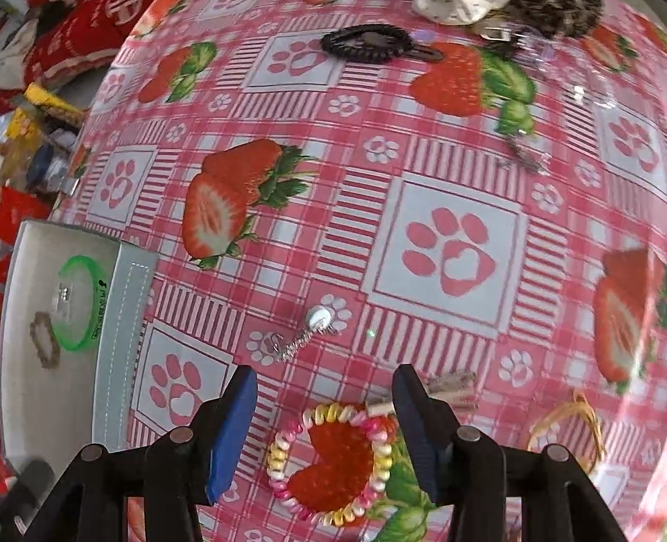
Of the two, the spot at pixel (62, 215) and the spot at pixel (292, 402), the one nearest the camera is the spot at pixel (292, 402).
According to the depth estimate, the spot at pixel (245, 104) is 0.202 m from the camera.
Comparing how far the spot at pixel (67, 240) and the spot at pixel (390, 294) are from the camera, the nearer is the spot at pixel (390, 294).
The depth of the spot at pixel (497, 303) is 0.143 m.
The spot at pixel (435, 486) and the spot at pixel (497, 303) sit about 0.103 m from each other.
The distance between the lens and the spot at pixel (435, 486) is 0.064 m.
